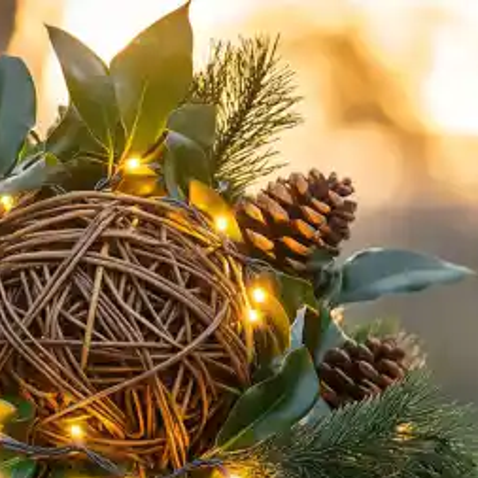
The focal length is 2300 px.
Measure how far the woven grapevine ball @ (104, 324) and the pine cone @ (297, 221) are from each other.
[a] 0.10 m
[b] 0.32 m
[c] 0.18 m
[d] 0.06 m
c
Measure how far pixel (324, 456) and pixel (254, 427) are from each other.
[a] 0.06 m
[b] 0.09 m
a
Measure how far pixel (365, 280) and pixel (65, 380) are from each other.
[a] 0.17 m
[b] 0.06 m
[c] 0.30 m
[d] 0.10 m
c
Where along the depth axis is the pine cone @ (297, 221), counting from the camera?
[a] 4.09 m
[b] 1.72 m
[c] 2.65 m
b
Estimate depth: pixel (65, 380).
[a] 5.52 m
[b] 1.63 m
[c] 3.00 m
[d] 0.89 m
b
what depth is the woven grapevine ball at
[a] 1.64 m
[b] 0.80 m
a
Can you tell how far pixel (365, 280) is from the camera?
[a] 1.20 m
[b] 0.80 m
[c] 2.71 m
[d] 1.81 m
d
